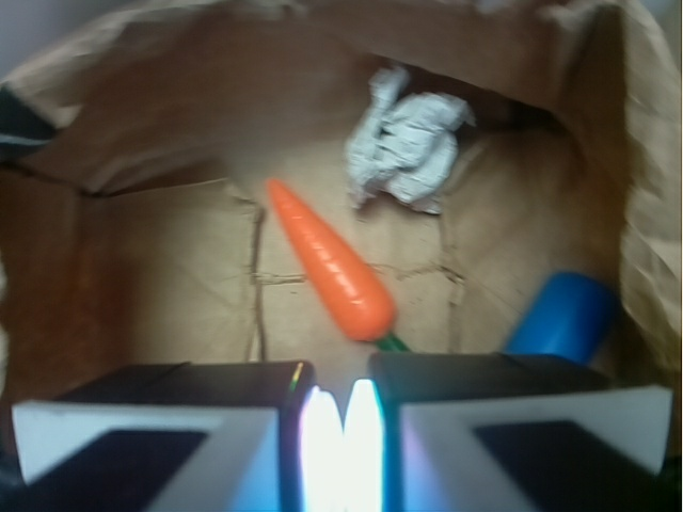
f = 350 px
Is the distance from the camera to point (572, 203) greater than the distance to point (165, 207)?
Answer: no
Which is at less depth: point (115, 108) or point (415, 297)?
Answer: Point (115, 108), I think.
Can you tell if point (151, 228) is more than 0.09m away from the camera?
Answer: yes
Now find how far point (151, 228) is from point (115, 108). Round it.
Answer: Somewhere around 0.07m.
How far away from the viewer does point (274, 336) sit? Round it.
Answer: Around 0.19m.
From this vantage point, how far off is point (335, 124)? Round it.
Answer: Maybe 0.19m.
